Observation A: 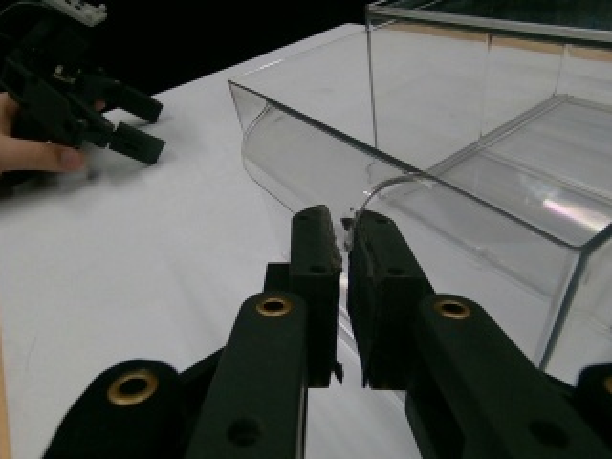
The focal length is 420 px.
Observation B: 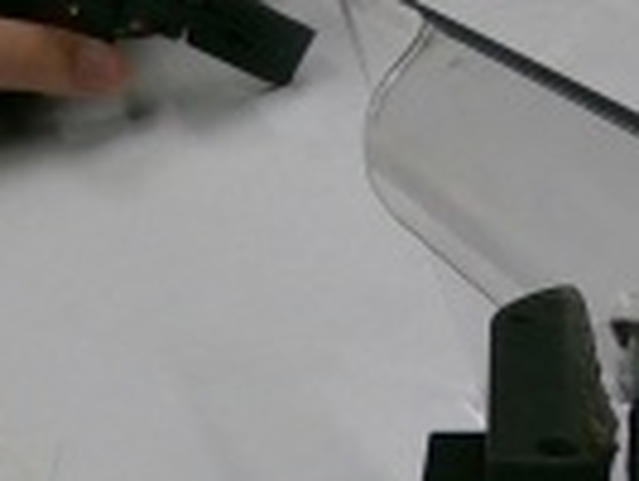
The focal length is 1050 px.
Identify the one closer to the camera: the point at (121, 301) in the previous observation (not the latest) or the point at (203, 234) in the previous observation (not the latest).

Of the point at (121, 301) in the previous observation (not the latest) and the point at (203, 234) in the previous observation (not the latest), nearest the camera position is the point at (121, 301) in the previous observation (not the latest).

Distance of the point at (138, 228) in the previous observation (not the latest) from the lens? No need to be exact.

Measured from the camera, the point at (138, 228) in the previous observation (not the latest) is 29 cm away.

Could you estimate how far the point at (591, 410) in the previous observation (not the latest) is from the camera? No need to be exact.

From the lens, the point at (591, 410) in the previous observation (not the latest) is about 6 cm away.

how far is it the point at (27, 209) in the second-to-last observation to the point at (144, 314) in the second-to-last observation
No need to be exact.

The point at (144, 314) in the second-to-last observation lies at a distance from the point at (27, 209) in the second-to-last observation of about 19 cm.

